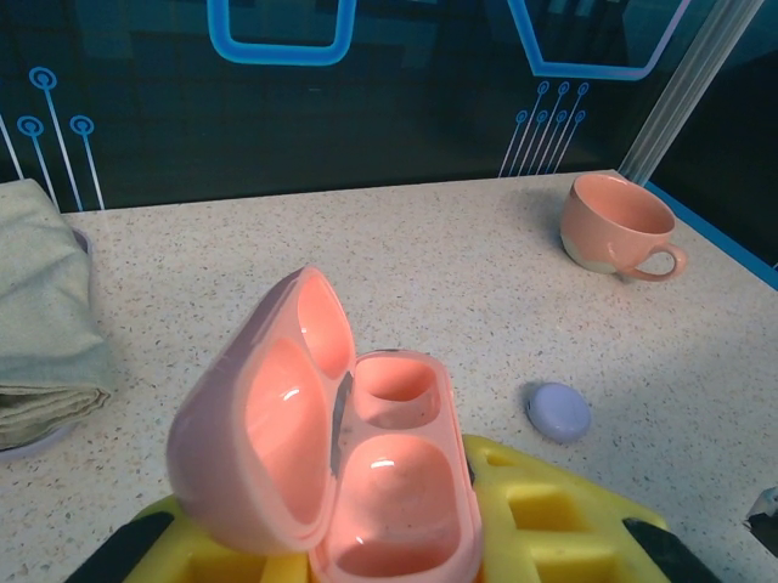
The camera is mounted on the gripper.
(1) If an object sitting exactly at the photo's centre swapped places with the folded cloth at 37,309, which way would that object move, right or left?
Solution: left
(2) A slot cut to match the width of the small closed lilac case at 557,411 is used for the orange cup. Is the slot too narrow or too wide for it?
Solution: too narrow
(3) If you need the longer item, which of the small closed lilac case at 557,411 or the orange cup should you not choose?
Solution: the small closed lilac case
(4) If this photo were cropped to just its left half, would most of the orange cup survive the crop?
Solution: no
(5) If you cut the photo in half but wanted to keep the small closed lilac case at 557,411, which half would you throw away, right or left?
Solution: left
